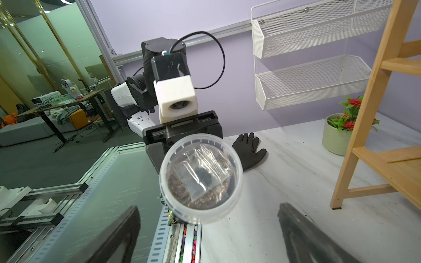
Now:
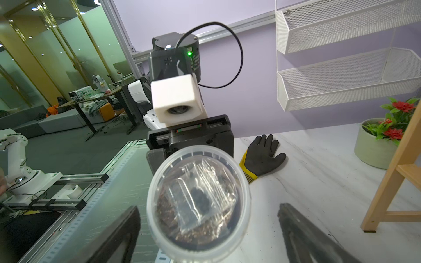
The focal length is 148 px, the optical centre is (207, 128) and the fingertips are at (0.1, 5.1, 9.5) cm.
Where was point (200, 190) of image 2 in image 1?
[203, 168]
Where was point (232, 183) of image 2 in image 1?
[228, 161]
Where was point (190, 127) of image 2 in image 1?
[184, 122]
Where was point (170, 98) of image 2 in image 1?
[175, 94]
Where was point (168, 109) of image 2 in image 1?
[172, 104]
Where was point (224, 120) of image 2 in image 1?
[212, 115]
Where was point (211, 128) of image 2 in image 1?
[202, 122]
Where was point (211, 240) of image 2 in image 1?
[215, 203]
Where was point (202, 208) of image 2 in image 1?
[206, 181]
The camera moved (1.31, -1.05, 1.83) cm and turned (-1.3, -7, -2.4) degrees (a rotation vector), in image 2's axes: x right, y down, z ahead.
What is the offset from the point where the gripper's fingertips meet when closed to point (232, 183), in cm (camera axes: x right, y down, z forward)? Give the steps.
Match in image 1: (228, 161)
Lens distortion: small
Corrected for the turn = (228, 161) rotated by (1.3, 7, 2.4) degrees = (245, 160)
Shift in y = 160 - 183 = -23 px
Pixels from centre = 160 - 128 = 32 px
Depth = (focal length * move down - pixels from centre * move ahead) / shift = (148 * (-1.05) - 32 * 1.83) / (-23) = (-155.4 - 58.56) / (-23) = -213.96 / (-23) = 9.3 cm
Right of the camera ~ 1.6 cm
Down from the camera ~ 3.2 cm
Offset = (right, down, depth) - fingertips = (1.6, 3.2, 9.3) - (0.1, 5.1, 9.5) = (1.5, -1.9, -0.2) cm
If I closed now, would that point be between the fingertips? maybe
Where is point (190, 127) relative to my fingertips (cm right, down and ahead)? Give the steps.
Match in image 1: (184, 122)
Lens distortion: small, but non-square pixels can throw off triangulation
Depth ~ 17.1 cm
Right of the camera = (x - centre x) * depth / focal length = (190 - 207) * 17.1 / 148 = -2.0 cm
Down from the camera = (y - centre y) * depth / focal length = (127 - 128) * 17.1 / 148 = -0.1 cm
Offset = (right, down, depth) - fingertips = (-2.0, -0.1, 17.1) - (0.1, 5.1, 9.5) = (-2.1, -5.2, 7.6) cm
If I closed now, would that point be between the fingertips? no
